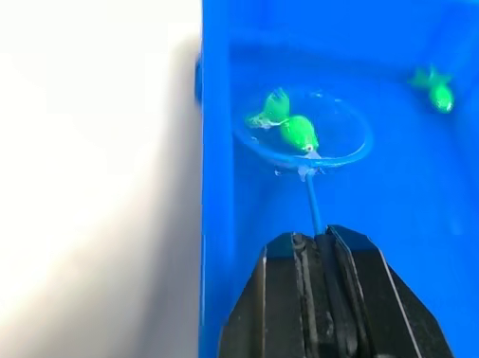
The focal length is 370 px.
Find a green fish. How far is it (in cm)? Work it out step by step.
Pixel: (435, 82)
Opposite edges: (419, 69), (454, 104)
Apparent size = √((454 - 419)² + (104 - 69)²) = 49 px
True size ≈ 3.5 cm
Depth = focal length · true size / apparent size = 370 · 3.5 / 49 = 26.4 cm
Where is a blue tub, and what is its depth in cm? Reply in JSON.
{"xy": [473, 196], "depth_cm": 22.7}
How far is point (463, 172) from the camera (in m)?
0.236
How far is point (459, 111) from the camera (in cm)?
25.2
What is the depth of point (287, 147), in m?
0.187
